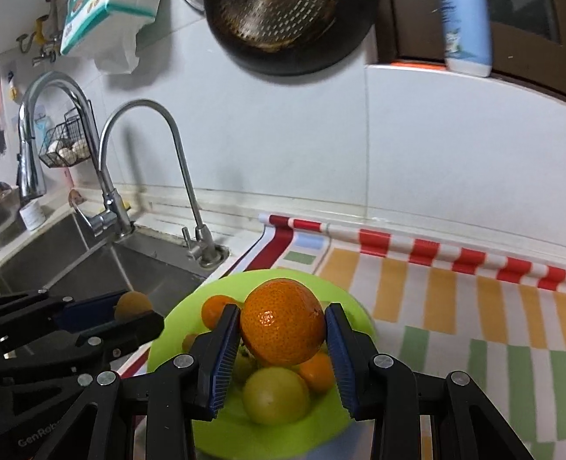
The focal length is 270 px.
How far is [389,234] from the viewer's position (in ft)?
1.073

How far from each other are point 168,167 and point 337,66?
375 mm

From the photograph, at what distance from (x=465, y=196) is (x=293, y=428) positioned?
1.024 feet

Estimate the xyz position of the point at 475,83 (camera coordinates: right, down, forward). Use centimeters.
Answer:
(20.9, -16.2, 20.3)

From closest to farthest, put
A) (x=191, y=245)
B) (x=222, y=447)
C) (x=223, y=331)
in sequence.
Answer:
(x=223, y=331) → (x=222, y=447) → (x=191, y=245)

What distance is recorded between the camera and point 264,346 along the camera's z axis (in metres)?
0.098

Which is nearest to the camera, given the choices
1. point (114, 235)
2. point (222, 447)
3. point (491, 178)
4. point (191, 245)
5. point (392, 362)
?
point (392, 362)

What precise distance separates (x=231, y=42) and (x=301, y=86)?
4.19 inches

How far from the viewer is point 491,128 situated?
218 mm

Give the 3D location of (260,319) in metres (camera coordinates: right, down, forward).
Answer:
(-0.009, 0.035, 0.101)

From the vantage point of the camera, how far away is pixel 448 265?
305 mm

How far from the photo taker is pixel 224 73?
33.5 cm

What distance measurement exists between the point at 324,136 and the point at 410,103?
0.118 m

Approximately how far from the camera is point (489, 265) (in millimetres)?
269

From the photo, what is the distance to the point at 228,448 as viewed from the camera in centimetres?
14.7

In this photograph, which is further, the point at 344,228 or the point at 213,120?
the point at 213,120

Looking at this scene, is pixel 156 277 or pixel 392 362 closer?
pixel 392 362

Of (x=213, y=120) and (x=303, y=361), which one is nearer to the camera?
(x=303, y=361)

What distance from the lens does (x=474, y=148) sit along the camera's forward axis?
0.792 feet

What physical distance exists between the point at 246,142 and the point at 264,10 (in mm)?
199

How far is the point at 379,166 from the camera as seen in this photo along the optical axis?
313mm

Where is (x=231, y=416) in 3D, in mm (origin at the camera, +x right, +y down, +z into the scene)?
(-42, 154, 180)

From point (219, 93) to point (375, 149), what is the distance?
0.239 metres
